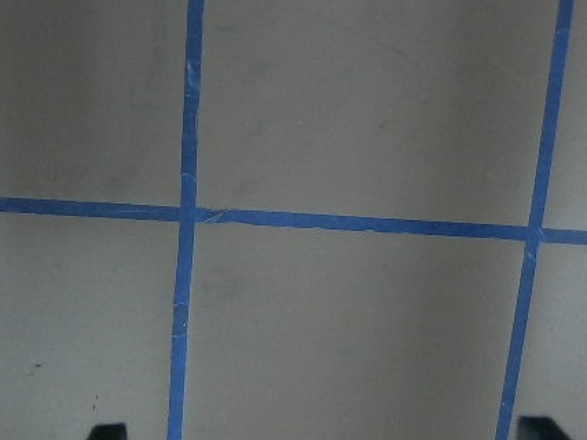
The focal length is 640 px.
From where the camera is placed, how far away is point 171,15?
394mm

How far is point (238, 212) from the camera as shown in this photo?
42.5 centimetres

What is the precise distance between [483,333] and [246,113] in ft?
0.750

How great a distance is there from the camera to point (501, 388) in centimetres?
47.3

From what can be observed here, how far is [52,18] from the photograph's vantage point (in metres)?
0.387

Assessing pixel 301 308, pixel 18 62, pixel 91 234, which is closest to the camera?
pixel 18 62

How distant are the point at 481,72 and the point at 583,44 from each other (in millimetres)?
71

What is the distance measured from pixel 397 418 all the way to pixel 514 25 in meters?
0.284

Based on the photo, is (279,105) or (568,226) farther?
(568,226)

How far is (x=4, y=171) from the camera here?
40.2 centimetres

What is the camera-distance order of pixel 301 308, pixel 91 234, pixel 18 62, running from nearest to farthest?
pixel 18 62, pixel 91 234, pixel 301 308

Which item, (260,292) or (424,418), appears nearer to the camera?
(260,292)

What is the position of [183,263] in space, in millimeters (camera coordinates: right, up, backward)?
(-74, -29, -427)

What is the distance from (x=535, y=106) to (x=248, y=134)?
194mm

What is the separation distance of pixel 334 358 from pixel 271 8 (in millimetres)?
240

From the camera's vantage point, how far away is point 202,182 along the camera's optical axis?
1.371 feet

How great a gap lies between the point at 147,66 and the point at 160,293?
0.150m

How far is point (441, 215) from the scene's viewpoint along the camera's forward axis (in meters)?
0.441

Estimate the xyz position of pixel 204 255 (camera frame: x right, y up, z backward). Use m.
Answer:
(-0.060, -0.024, -0.428)

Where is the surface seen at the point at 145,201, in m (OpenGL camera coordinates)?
(-0.097, 0.012, -0.416)

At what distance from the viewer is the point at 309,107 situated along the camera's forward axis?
16.38 inches

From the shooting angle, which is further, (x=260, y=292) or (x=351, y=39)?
(x=260, y=292)

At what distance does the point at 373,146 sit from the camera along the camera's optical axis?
0.426 metres
